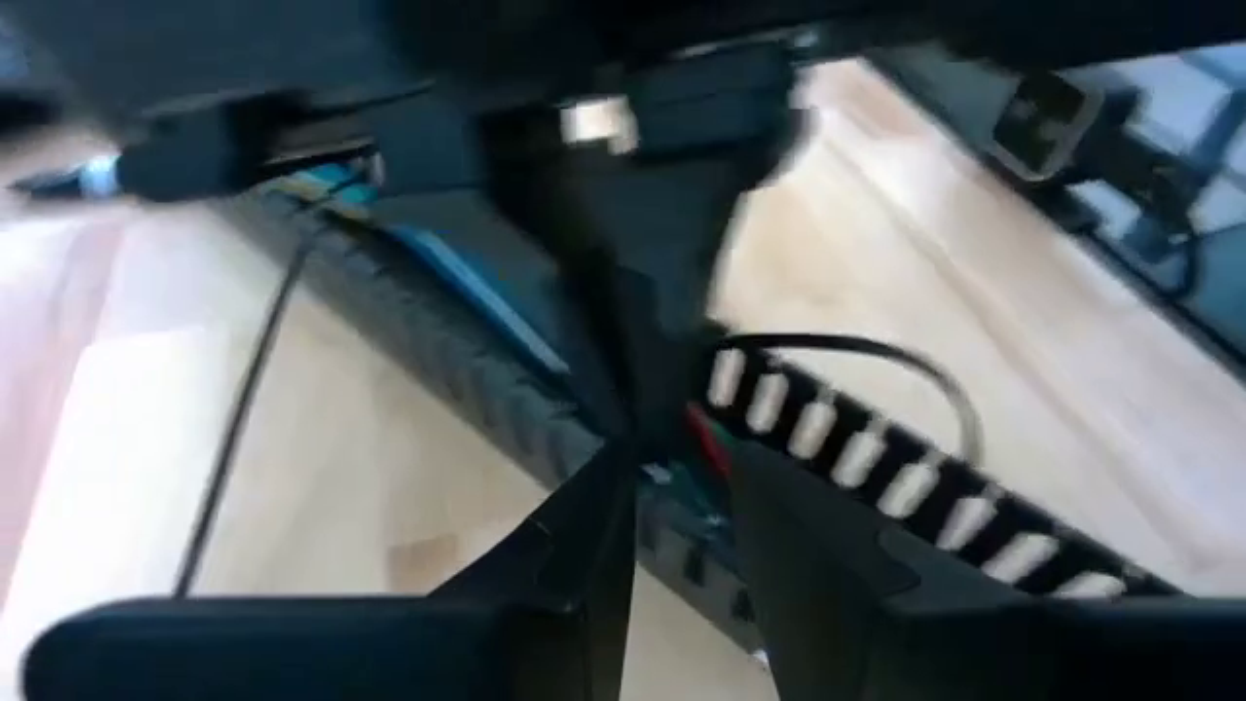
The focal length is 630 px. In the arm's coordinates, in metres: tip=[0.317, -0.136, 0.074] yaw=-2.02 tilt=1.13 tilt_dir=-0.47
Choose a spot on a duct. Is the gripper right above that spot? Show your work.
Duct: at (857, 458)
Where the gripper would land: (652, 638)
Error right in the picture ~ 0.046 m
Error up in the picture ~ 0.026 m
Picture right, in the arm's axes = (cos(yaw), sin(yaw)) = (cos(-2.02), sin(-2.02)) = (-0.434, -0.901)
Picture up, in the arm's axes = (-sin(yaw), cos(yaw)) = (0.901, -0.434)
Move = error right * picture right + error up * picture up = 0.046 * (-0.434, -0.901) + 0.026 * (0.901, -0.434) = (0.003, -0.053) m
Goal = tip + move = (0.317, -0.136) + (0.003, -0.053) = (0.320, -0.189) m
Distance to move = sqrt(0.003**2 + (-0.053)**2) = 0.053 m
Lined up (within 0.02 m)? 0.053 >= 0.02, so no
